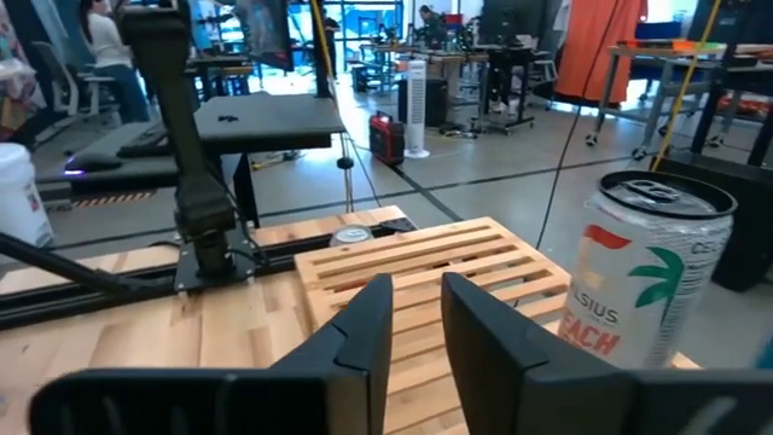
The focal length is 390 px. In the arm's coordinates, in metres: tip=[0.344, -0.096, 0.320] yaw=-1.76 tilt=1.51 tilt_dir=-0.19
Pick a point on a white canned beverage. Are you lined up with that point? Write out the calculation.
White canned beverage: pixel (645, 284)
Where the gripper would land if lowered vertically: below the picture
Offset right in the picture: about 0.112 m
Offset up in the picture: about 0.061 m
Picture right, in the arm's axes = (cos(yaw), sin(yaw)) = (cos(-1.76), sin(-1.76)) = (-0.188, -0.982)
Picture up, in the arm's axes = (-sin(yaw), cos(yaw)) = (0.982, -0.188)
Move = offset right * picture right + offset up * picture up = 0.112 * (-0.188, -0.982) + 0.061 * (0.982, -0.188) = (0.039, -0.121) m
Target = tip + move = (0.344, -0.096) + (0.039, -0.121) = (0.383, -0.217) m
Distance to move = sqrt(0.039^2 + (-0.121)^2) = 0.127 m
Lined up (within 0.02 m)? 0.127 >= 0.02, so no
